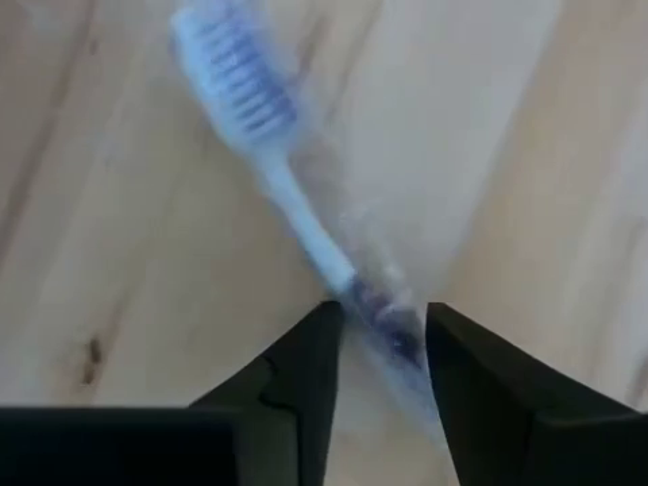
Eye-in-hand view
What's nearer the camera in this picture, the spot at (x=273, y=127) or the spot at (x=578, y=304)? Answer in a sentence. Depth-wise, of the spot at (x=273, y=127) and the spot at (x=578, y=304), the nearer is the spot at (x=273, y=127).
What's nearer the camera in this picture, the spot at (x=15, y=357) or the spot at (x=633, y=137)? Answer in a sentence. Depth-wise, of the spot at (x=15, y=357) and the spot at (x=633, y=137), the nearer is the spot at (x=15, y=357).
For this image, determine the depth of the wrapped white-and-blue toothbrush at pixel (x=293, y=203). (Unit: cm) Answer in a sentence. The wrapped white-and-blue toothbrush at pixel (x=293, y=203) has a depth from the camera of 9.6 cm.
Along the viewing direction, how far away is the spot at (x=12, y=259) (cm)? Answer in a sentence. From the lens, the spot at (x=12, y=259) is about 8.7 cm away.
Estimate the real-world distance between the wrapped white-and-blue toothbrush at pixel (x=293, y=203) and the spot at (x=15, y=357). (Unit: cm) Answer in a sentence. The wrapped white-and-blue toothbrush at pixel (x=293, y=203) and the spot at (x=15, y=357) are 6.4 cm apart.
